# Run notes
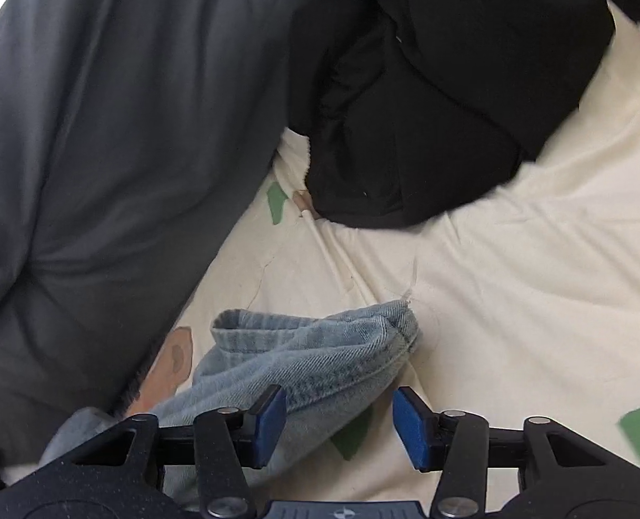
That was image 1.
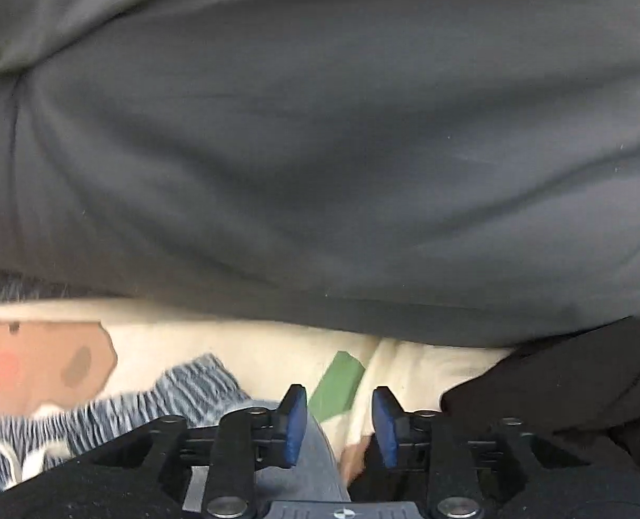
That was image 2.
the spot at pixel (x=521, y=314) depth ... 8 inches
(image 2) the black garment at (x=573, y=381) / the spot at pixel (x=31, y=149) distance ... 14 inches
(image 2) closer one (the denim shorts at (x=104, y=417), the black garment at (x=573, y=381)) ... the black garment
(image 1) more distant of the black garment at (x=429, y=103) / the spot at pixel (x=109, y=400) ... the spot at pixel (x=109, y=400)
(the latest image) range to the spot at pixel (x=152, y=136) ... 7 inches
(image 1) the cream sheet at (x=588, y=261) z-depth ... 7 inches
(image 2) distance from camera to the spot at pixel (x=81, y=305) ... 10 inches
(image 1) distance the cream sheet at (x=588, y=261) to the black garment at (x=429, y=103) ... 5 inches
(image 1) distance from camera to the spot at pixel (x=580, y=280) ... 7 inches
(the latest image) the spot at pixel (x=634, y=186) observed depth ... 6 inches
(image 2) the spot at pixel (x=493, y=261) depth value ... 8 inches
